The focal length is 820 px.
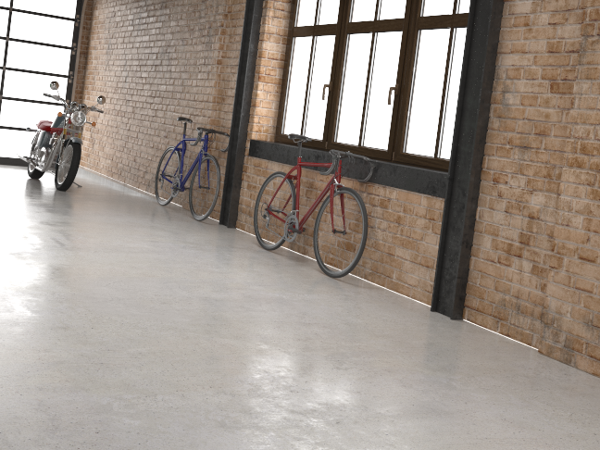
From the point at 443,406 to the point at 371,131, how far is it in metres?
3.55

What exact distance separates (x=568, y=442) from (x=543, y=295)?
1544mm

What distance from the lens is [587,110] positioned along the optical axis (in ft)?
15.0

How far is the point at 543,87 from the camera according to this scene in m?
4.90

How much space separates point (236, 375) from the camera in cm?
370

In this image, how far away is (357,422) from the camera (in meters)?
3.32

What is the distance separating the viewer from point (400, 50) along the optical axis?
21.4 feet

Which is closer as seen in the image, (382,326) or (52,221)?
(382,326)

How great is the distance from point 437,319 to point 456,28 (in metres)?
2.17

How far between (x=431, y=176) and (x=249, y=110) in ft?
9.67

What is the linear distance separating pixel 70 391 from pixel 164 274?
242 centimetres

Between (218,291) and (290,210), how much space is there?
85.7 inches

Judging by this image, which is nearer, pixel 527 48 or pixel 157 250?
pixel 527 48

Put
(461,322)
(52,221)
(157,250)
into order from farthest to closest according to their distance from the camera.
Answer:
1. (52,221)
2. (157,250)
3. (461,322)

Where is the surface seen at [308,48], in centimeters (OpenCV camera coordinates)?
(9, -170, 778)

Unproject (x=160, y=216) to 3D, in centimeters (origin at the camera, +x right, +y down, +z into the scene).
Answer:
(-145, -9, 852)

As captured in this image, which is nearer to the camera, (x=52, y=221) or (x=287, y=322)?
(x=287, y=322)

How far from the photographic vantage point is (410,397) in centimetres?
372

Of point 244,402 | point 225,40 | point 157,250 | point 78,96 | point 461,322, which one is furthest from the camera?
point 78,96

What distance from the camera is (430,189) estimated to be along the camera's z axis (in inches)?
226

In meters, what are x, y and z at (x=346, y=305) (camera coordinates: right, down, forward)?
(0.30, 0.52, 5.43)

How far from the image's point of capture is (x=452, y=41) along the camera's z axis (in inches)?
237

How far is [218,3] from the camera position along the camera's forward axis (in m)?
8.87
